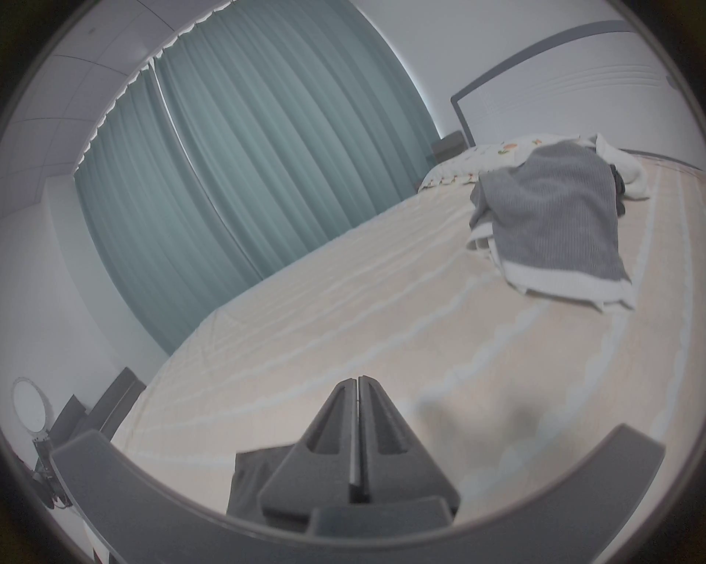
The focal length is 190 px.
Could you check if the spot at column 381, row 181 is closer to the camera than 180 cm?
Yep.
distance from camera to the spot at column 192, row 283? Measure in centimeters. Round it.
136 cm.
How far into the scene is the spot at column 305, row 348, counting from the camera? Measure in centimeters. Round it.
28 cm.
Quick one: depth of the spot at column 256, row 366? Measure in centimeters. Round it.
30 cm.
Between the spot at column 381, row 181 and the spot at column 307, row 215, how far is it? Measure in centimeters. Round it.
59 cm.
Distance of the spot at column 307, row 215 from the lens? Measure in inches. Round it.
50 in.
